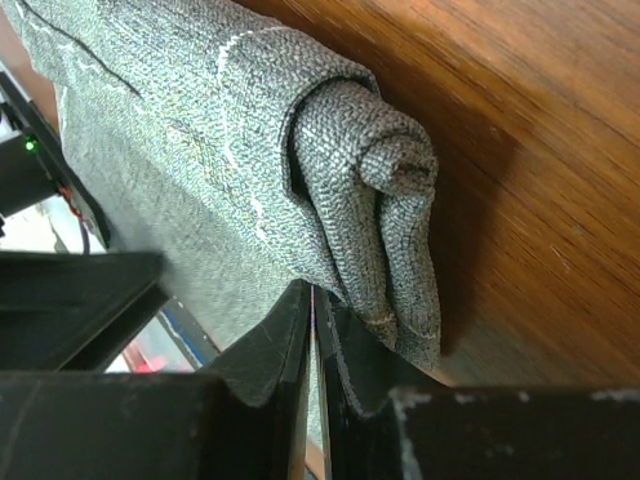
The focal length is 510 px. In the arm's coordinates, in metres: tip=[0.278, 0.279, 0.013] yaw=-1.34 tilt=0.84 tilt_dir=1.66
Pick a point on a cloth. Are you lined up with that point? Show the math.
Cloth: at (236, 149)
Going straight down, the gripper lands at: (332, 274)
Error right in the image ≈ -0.006 m
Error up in the image ≈ 0.055 m
Image right, in the arm's axes = (cos(yaw), sin(yaw)) = (cos(-1.34), sin(-1.34)) = (0.229, -0.973)
Image up, in the arm's axes = (-sin(yaw), cos(yaw)) = (0.973, 0.229)
Move = error right * image right + error up * image up = -0.006 * (0.229, -0.973) + 0.055 * (0.973, 0.229) = (0.052, 0.018) m
Target = tip + move = (0.278, 0.279) + (0.052, 0.018) = (0.330, 0.297) m
Distance to move = sqrt(0.052^2 + 0.018^2) = 0.055 m
Lined up (within 0.02 m)? 0.055 >= 0.02, so no
